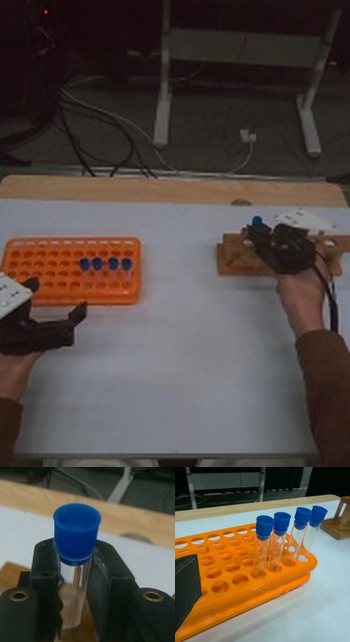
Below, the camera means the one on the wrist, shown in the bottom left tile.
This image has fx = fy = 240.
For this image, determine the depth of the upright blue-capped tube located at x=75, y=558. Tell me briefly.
Close to 7.6 cm.

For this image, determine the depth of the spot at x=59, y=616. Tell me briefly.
Close to 8.8 cm.

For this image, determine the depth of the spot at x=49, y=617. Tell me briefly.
Close to 7.9 cm.

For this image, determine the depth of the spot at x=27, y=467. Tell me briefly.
Close to 148.9 cm.

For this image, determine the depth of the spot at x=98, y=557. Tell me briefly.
Close to 8.7 cm.

